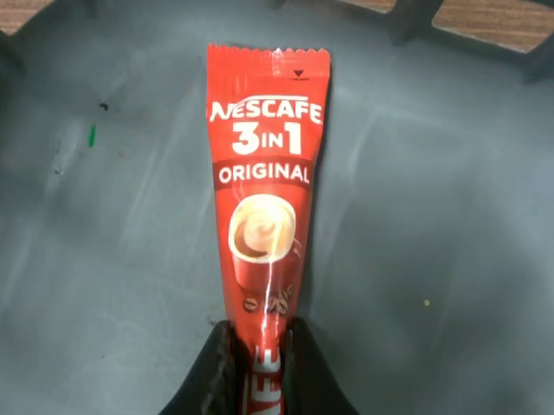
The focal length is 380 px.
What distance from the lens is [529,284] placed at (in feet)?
0.33

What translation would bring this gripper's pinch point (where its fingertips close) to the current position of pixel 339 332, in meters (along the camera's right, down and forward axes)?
(0.021, 0.000, 0.005)

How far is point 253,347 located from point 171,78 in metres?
0.08

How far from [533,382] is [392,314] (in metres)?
0.04

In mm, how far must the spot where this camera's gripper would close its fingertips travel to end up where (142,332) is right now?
33

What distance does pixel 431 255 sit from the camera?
10.3 cm

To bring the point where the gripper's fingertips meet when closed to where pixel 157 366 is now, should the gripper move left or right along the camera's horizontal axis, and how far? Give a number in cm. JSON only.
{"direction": "left", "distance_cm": 2.8}

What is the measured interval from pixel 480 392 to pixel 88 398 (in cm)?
10.4

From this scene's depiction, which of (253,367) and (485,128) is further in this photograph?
(485,128)

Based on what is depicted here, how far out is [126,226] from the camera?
106 mm

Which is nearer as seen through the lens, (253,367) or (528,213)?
(253,367)

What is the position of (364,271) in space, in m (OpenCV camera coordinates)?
(0.024, 0.017, 0.103)

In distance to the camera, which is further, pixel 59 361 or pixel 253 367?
pixel 59 361

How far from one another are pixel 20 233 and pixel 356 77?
0.11m

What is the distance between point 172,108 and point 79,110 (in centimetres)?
2.8

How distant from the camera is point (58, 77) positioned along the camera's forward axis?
112 mm

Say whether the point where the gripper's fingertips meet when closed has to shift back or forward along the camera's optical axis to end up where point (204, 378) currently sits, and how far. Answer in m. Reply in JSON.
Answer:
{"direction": "back", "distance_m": 0.030}

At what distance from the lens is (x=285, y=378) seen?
67mm

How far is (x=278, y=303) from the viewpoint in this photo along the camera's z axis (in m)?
0.08

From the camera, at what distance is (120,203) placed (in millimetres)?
107

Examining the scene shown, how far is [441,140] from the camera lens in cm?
10.7

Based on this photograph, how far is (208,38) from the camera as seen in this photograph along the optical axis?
11.3cm

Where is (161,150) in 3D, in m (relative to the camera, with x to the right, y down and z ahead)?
(-0.034, -0.017, 0.109)

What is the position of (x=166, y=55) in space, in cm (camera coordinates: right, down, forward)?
(-3.4, -4.6, 11.3)

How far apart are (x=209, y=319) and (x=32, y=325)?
5.0cm
